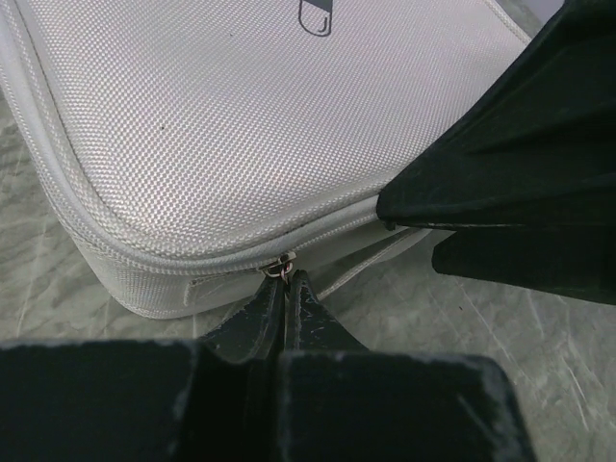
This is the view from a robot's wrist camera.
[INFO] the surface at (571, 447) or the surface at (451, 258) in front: surface at (451, 258)
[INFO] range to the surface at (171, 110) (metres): 0.122
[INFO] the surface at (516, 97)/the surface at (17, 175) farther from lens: surface at (17, 175)
